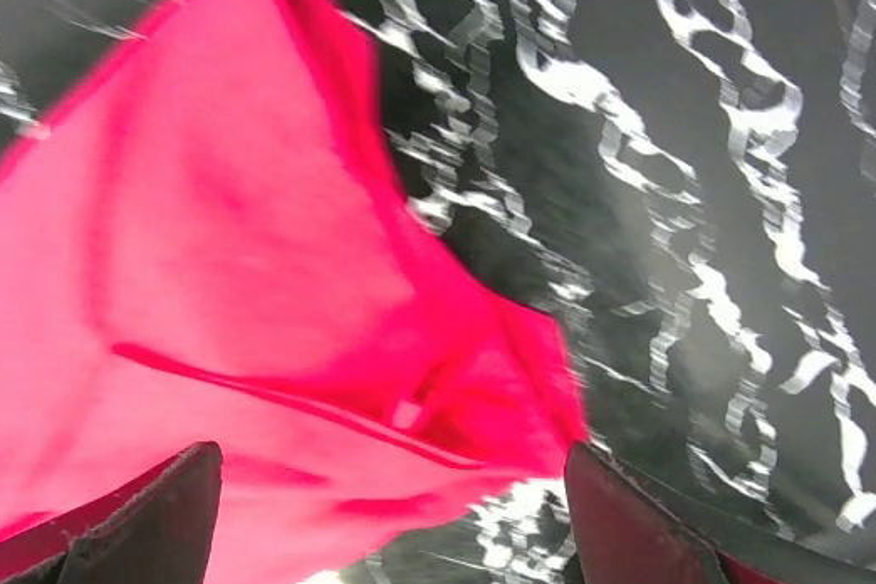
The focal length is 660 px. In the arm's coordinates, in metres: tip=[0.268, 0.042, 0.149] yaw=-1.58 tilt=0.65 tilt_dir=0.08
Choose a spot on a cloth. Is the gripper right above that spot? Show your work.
Cloth: at (54, 346)
Spot straight below the gripper: (415, 351)
Error right in the picture ≈ -0.159 m
Error up in the picture ≈ 0.001 m
Picture right, in the arm's axes = (cos(yaw), sin(yaw)) = (cos(-1.58), sin(-1.58)) = (-0.009, -1.000)
Picture up, in the arm's axes = (-sin(yaw), cos(yaw)) = (1.000, -0.009)
Move = error right × picture right + error up × picture up = -0.159 × (-0.009, -1.000) + 0.001 × (1.000, -0.009) = (0.002, 0.159) m
New position = tip + move = (0.268, 0.042) + (0.002, 0.159) = (0.270, 0.201) m
Distance to move = √(0.002² + 0.159²) = 0.159 m
Lined up (within 0.02 m)? 0.159 ≥ 0.02, so no
